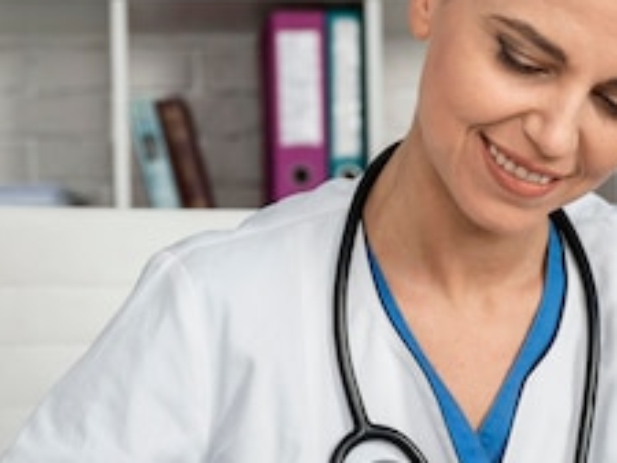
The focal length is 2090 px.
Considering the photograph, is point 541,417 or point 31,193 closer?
point 541,417

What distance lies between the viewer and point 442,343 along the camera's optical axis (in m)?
1.56

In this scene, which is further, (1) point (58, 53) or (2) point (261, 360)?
(1) point (58, 53)

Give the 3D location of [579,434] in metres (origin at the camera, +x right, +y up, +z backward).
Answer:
(0.19, -0.15, -1.49)

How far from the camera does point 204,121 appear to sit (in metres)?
3.56

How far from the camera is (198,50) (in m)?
3.57

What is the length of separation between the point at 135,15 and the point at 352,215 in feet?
6.35

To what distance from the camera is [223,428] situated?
1513 mm

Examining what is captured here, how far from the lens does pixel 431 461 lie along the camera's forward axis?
4.94 feet

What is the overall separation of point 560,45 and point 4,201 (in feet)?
6.42

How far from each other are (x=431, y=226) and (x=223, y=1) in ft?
6.05

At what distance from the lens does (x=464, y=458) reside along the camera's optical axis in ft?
4.94

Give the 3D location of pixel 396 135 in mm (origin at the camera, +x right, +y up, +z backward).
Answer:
(151, 165, -3601)

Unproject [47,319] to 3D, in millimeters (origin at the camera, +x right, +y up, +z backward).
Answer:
(-235, -80, -1916)

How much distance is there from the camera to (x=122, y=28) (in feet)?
10.8

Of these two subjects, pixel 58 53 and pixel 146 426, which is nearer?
pixel 146 426

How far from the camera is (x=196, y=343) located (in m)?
1.51

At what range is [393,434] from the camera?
1464 mm

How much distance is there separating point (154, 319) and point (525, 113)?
305mm

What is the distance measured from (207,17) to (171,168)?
10.7 inches

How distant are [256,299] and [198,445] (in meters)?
0.11
